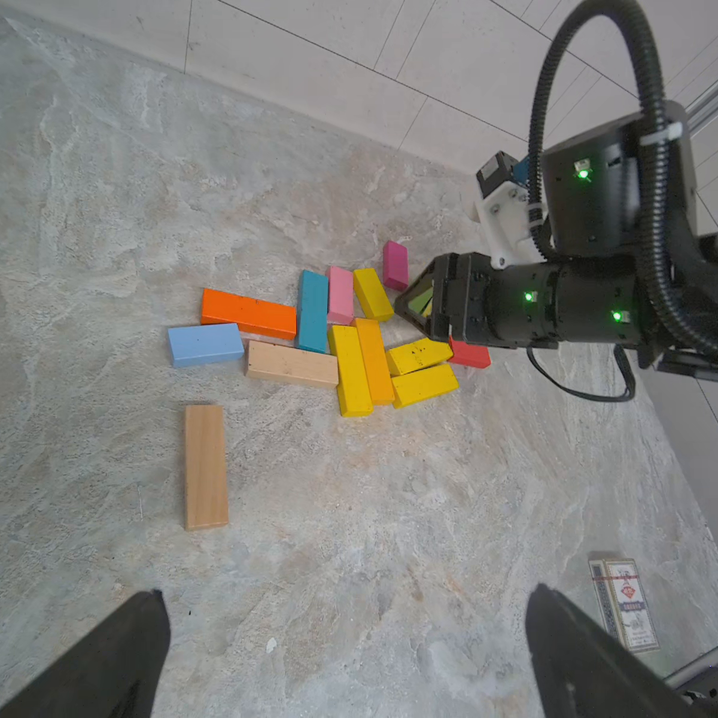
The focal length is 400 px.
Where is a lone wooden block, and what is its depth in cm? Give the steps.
Pixel: (206, 466)
Edge pixels: (204, 405), (207, 528)
Size in pixels = sqrt((207 - 204)^2 + (528 - 405)^2) = 123 px
Real size: about 8.6 cm
Depth = focal length * real size / size in pixels = 400 * 8.6 / 123 = 28.0 cm
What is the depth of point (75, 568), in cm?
25.0
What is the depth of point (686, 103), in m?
0.662
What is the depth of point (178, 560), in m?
0.276
